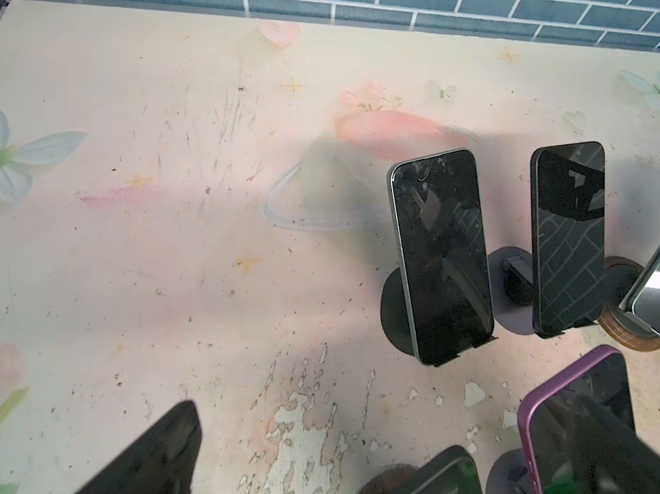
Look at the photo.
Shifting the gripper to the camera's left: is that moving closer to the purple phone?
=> no
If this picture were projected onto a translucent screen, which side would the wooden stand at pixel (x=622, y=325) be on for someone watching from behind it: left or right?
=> left
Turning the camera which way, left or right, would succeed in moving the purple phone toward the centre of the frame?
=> right
